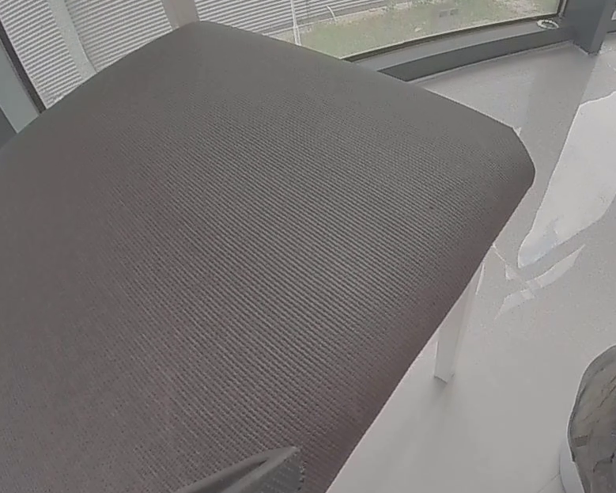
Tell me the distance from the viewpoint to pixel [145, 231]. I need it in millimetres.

227 millimetres

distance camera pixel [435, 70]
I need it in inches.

39.0 inches

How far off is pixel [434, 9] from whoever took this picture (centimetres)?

96.0 centimetres

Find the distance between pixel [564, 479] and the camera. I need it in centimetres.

42.5 centimetres

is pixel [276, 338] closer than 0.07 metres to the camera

no

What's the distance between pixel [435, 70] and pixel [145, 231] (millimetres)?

972 millimetres

